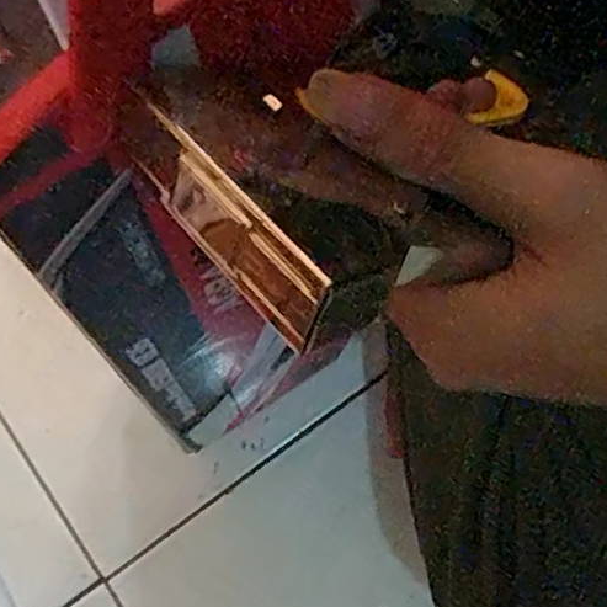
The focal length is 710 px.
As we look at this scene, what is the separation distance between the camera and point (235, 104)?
201 millimetres

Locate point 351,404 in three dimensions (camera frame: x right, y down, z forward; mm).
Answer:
(35, 74, 511)

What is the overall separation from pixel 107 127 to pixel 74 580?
39.7 centimetres

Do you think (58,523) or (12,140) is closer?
(12,140)

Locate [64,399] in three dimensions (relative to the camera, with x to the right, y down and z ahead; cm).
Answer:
(-17.7, 7.3, 54.3)

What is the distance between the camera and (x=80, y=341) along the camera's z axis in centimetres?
55.9

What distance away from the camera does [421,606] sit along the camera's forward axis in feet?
1.504

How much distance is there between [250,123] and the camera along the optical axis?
0.659 feet

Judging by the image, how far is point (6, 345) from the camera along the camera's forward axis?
55.7 centimetres

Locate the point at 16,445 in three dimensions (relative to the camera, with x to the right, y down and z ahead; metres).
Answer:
(-0.208, 0.105, 0.532)

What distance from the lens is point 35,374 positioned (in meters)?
0.550

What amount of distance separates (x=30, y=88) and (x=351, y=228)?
8.7cm

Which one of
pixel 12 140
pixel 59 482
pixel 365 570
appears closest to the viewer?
pixel 12 140

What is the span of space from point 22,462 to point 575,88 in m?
0.480

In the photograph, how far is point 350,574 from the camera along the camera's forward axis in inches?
18.69

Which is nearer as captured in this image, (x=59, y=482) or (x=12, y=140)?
(x=12, y=140)

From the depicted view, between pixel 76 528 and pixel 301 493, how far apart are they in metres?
0.161

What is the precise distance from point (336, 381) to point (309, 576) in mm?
139

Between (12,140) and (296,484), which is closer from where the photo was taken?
(12,140)

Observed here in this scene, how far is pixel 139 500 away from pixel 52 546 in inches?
2.63

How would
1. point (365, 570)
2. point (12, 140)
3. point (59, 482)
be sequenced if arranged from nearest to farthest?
point (12, 140) < point (365, 570) < point (59, 482)

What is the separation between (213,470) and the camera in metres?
0.507

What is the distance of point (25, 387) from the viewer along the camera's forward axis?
1.795ft
